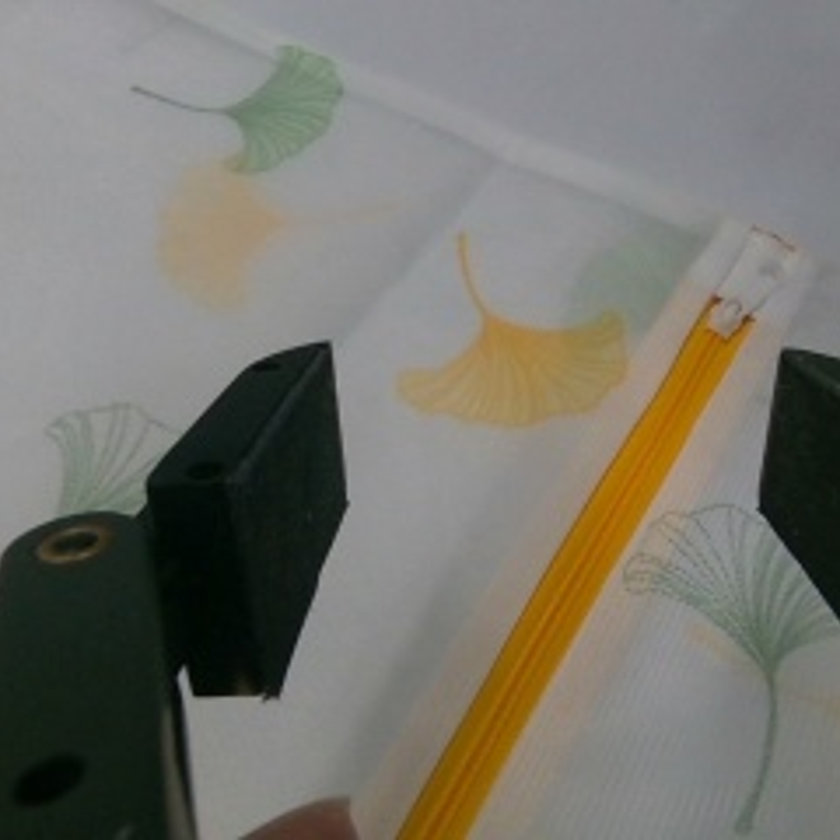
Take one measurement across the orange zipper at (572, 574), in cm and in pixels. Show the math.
Actual span: about 1.1 cm
Edge pixels: (552, 563), (600, 590)
Span in pixels = sqrt((600 - 552)^2 + (590 - 563)^2) = 55 px
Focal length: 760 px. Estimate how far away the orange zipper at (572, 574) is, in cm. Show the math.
Depth = focal length * actual span / span in pixels = 760 * 1.1 / 55 = 15.2 cm
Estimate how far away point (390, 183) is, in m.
0.209
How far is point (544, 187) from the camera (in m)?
0.211
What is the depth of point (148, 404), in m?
0.168
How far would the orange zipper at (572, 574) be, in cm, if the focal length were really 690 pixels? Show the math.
Depth = focal length * actual span / span in pixels = 690 * 1.1 / 55 = 13.8 cm
